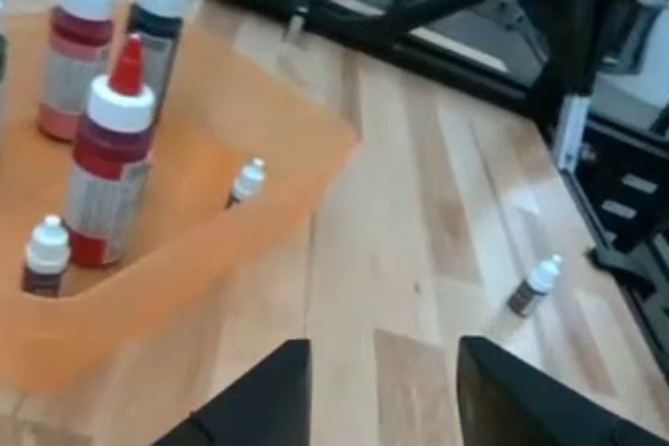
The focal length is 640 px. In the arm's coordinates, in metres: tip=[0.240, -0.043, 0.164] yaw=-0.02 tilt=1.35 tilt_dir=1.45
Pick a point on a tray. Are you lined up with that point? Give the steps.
Tray: at (190, 253)
Spot straight below the gripper: below the picture
Error right in the picture ≈ -0.037 m
Error up in the picture ≈ 0.165 m
Picture right, in the arm's axes = (cos(yaw), sin(yaw)) = (cos(-0.02), sin(-0.02)) = (1.000, -0.020)
Picture up, in the arm's axes = (-sin(yaw), cos(yaw)) = (0.020, 1.000)
Move = error right * picture right + error up * picture up = -0.037 * (1.000, -0.020) + 0.165 * (0.020, 1.000) = (-0.034, 0.166) m
New position = tip + move = (0.240, -0.043) + (-0.034, 0.166) = (0.206, 0.123) m
Length of the move = sqrt((-0.034)^2 + 0.166^2) = 0.169 m
Lined up (within 0.02 m)? 0.169 >= 0.02, so no
